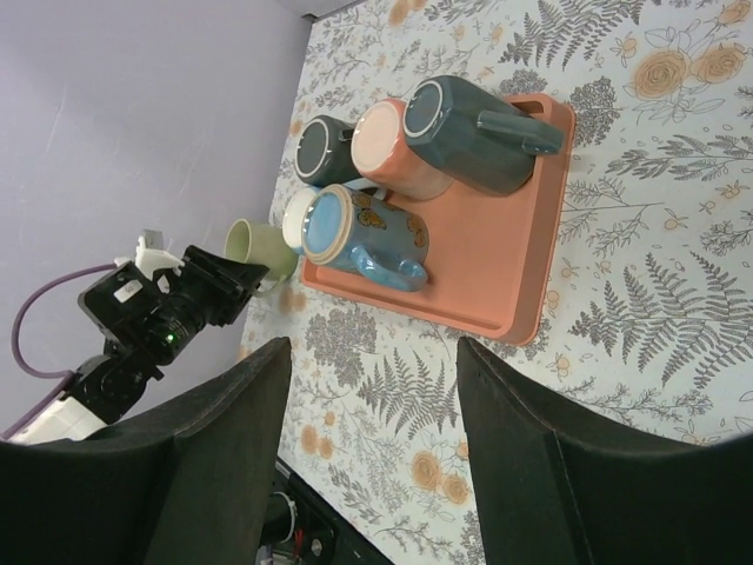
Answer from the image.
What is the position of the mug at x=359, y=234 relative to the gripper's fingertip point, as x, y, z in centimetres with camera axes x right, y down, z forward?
(-1.5, -7.0, 29.7)
